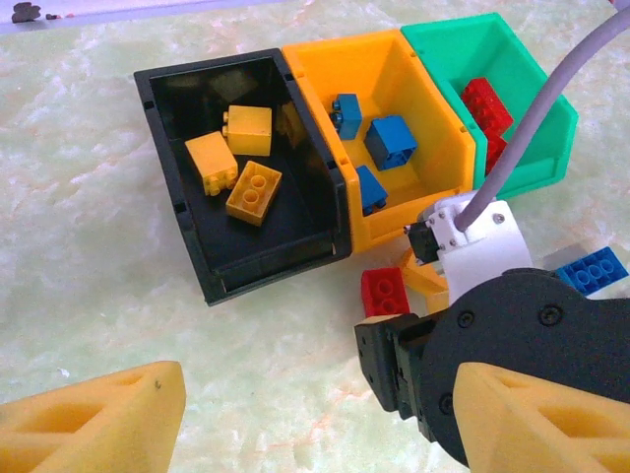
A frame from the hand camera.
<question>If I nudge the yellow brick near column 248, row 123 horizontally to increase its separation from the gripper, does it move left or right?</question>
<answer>left</answer>
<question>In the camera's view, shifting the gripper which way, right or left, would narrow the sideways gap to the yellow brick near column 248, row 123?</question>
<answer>left</answer>
